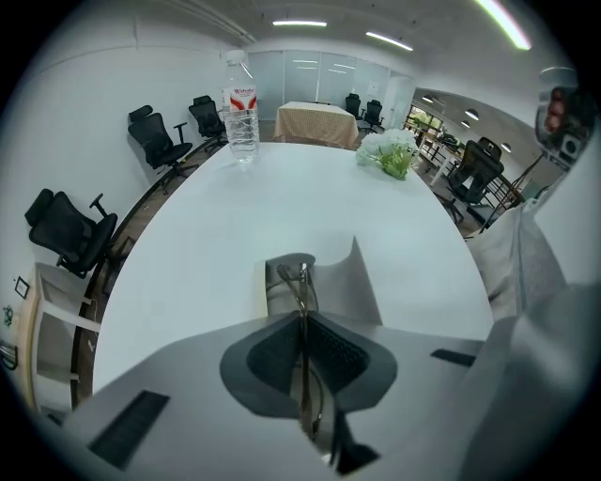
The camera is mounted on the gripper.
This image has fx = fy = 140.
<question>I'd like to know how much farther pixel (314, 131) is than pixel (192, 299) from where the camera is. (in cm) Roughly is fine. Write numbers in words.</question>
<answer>One hundred twenty-three centimetres</answer>
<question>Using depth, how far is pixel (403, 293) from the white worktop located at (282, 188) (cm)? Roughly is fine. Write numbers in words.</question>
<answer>Twenty-four centimetres</answer>
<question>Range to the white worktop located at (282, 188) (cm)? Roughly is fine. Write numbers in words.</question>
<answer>Twenty-four centimetres</answer>
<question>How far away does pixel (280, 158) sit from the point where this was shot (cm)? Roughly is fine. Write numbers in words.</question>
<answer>Thirty-one centimetres</answer>
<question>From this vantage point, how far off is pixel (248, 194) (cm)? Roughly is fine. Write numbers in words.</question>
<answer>Twenty-three centimetres</answer>
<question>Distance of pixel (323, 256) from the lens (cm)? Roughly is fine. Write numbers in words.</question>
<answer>Seventeen centimetres</answer>
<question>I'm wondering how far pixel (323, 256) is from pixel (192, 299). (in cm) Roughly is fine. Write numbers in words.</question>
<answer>Sixteen centimetres</answer>
